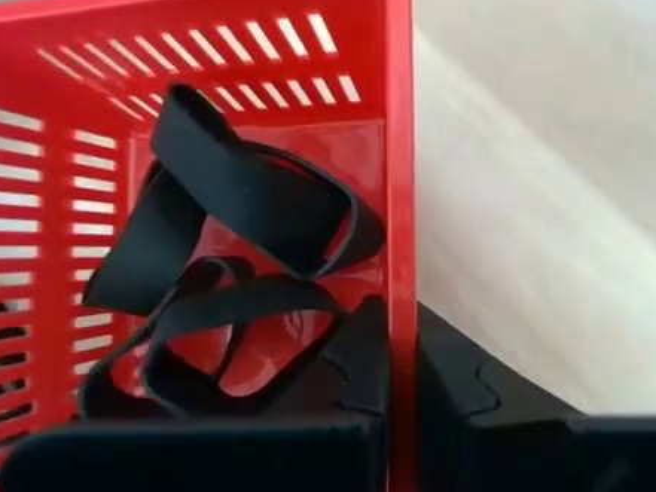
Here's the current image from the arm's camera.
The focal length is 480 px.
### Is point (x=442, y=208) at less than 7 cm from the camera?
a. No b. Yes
a

